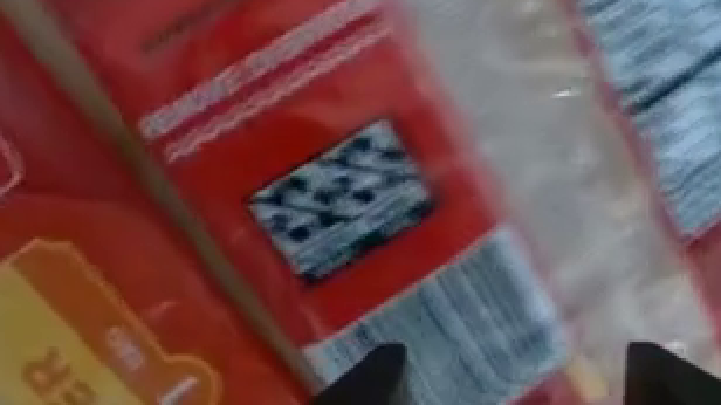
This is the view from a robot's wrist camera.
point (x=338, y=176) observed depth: 11.4cm
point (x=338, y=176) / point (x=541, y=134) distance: 3.4cm
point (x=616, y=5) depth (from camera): 12.0cm
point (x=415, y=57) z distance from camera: 11.4cm
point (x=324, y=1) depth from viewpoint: 11.0cm
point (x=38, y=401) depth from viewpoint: 11.0cm
